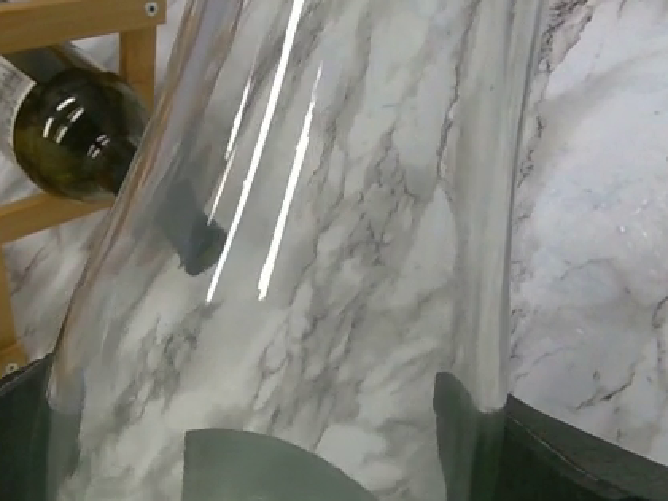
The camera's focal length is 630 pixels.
Query: the depth at point (519,379)?
[a] 11.4 inches
[b] 21.6 inches
Result: a
Query: Along the viewing direction, how far away is point (120,85)?
[a] 126.2 inches
[b] 12.8 inches
[c] 27.5 inches
[d] 58.9 inches
Result: b
Query: Find the depth of point (559,85).
[a] 13.1 inches
[b] 25.4 inches
Result: a
Query: In this picture, how far from the camera is point (493,91)?
[a] 8.5 inches
[b] 13.4 inches
Result: b
Query: What is the depth value of point (603,150)?
[a] 18.5 inches
[b] 12.4 inches
Result: b
